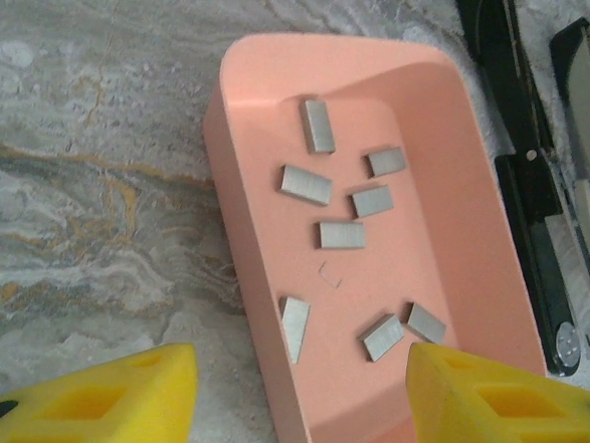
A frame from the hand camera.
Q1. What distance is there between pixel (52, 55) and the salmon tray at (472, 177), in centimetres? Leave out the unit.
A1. 19.2

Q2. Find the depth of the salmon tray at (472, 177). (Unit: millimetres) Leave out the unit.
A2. 198

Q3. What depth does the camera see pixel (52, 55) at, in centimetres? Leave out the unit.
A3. 14.6

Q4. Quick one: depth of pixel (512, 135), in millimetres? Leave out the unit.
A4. 263

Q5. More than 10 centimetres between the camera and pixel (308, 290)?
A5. yes

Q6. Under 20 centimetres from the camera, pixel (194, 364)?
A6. yes

